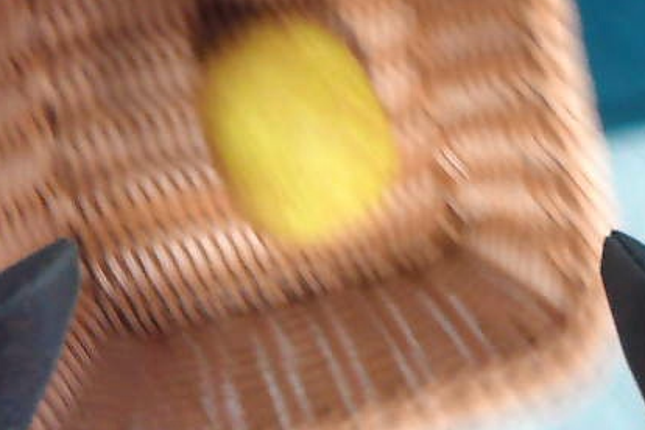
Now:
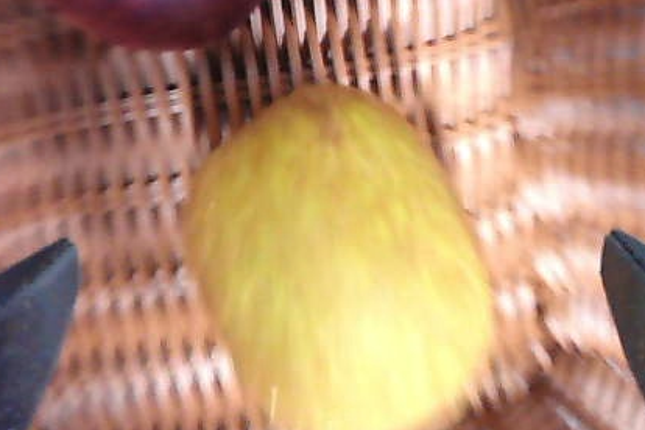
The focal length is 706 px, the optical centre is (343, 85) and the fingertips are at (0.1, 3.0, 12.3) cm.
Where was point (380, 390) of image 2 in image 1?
[326, 189]
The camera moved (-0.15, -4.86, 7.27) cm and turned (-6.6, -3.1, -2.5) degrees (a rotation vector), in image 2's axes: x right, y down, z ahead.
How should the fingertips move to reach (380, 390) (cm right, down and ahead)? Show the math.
Match in image 1: (326, 189)
Lens distortion: small
With the camera's turn undone = (326, 189) rotated by (6.6, 3.1, 2.5) degrees = (362, 107)
Disparity in y = 107 − 390 = -283 px
Pixels from centre = 107 − 85 = 22 px
Depth = (focal length × move down − pixels from centre × move ahead) / disparity = (706 × (-4.86) − 22 × 7.27) / (-283) = (-3431.16 − 159.94) / (-283) = -3591.1 / (-283) = 12.7 cm
Right of the camera = (x − centre x) × depth / focal length = (380 − 343) × 12.7 / 706 = 0.7 cm
Down from the camera = (y − centre y) × depth / focal length = (390 − 85) × 12.7 / 706 = 5.5 cm
Offset = (right, down, depth) − fingertips = (0.7, 5.5, 12.7) − (0.1, 3.0, 12.3) = (0.6, 2.5, 0.4) cm
Between the fingers? no
